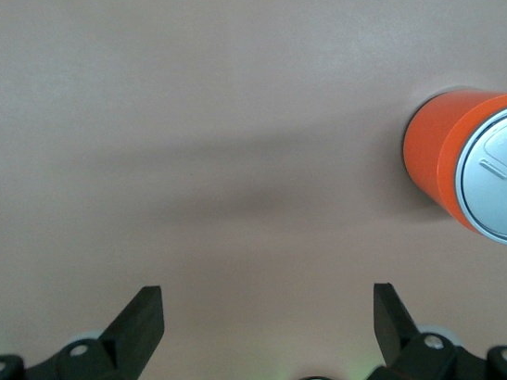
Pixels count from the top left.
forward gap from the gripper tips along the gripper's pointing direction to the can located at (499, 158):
229 mm
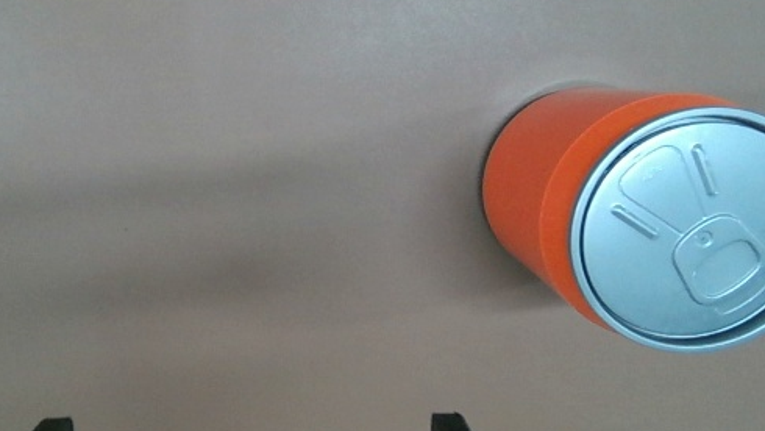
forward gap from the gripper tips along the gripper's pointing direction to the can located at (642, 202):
229 mm
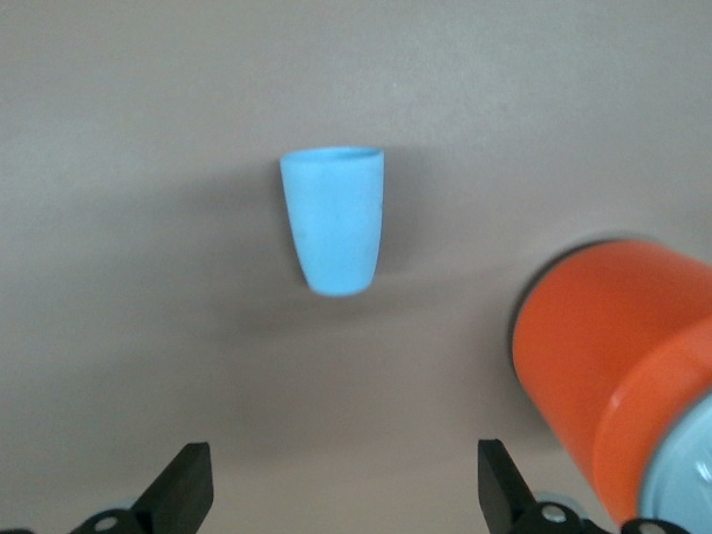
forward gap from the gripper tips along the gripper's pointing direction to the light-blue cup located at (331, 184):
165 mm
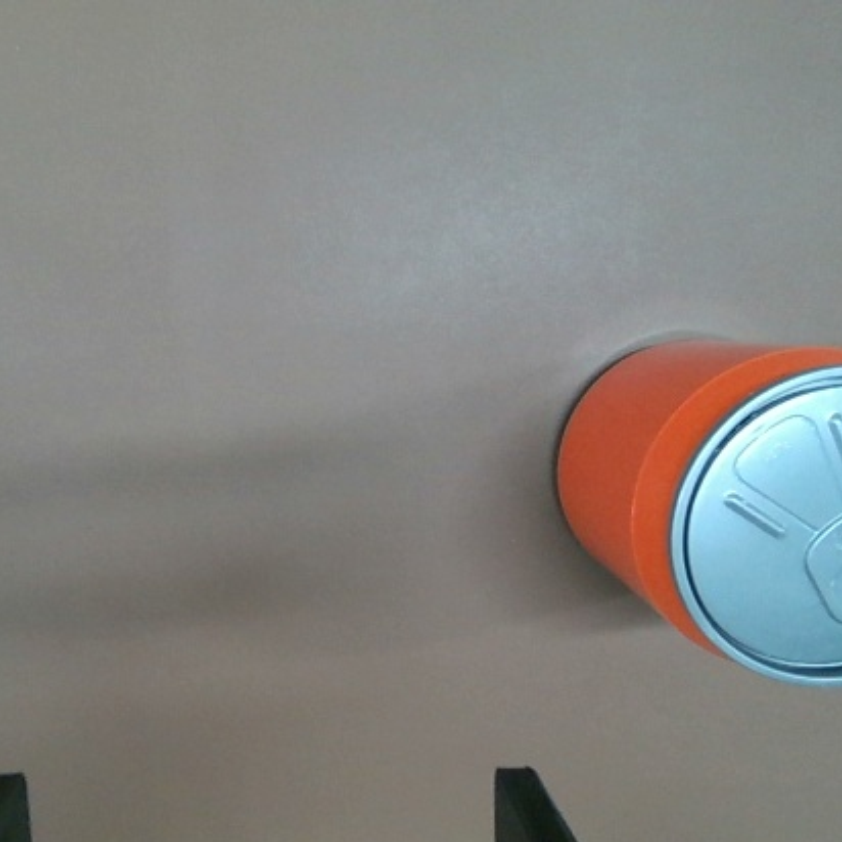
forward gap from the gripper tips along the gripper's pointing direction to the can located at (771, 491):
229 mm
